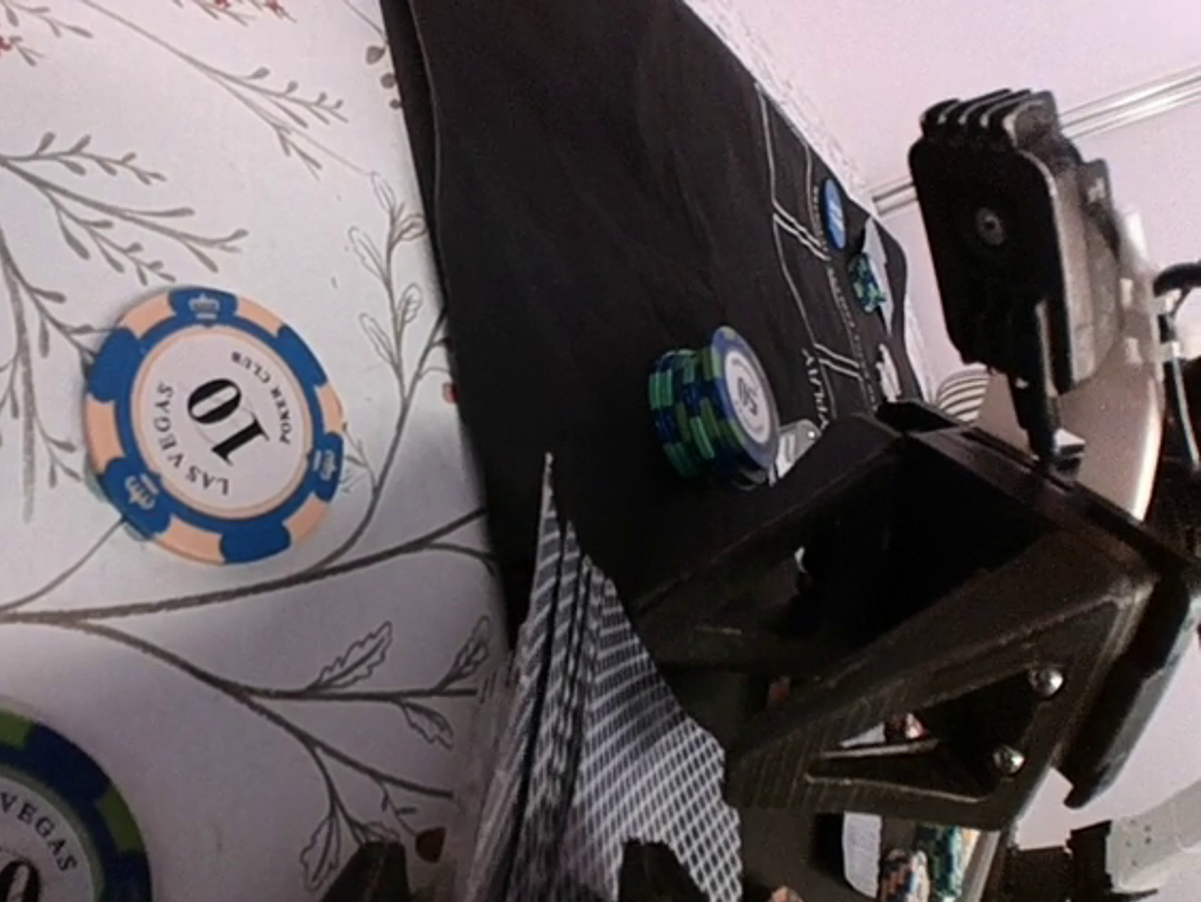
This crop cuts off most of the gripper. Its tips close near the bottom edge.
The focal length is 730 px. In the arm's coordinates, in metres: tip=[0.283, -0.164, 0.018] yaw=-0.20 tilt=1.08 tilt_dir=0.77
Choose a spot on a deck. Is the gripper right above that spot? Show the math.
Deck: pixel (582, 791)
Spot straight below the gripper: (485, 869)
Gap right in the image: about 0.022 m
Gap up in the image: about 0.011 m
Image right, in the arm's axes = (cos(yaw), sin(yaw)) = (cos(-0.20), sin(-0.20)) = (0.980, -0.199)
Image up, in the arm's axes = (-sin(yaw), cos(yaw)) = (0.199, 0.980)
Move = gap right * image right + gap up * image up = 0.022 * (0.980, -0.199) + 0.011 * (0.199, 0.980) = (0.024, 0.006) m
Target = tip + move = (0.283, -0.164) + (0.024, 0.006) = (0.307, -0.158) m
Length of the move = sqrt(0.024^2 + 0.006^2) = 0.025 m
Lined up (within 0.02 m)? 0.025 >= 0.02, so no
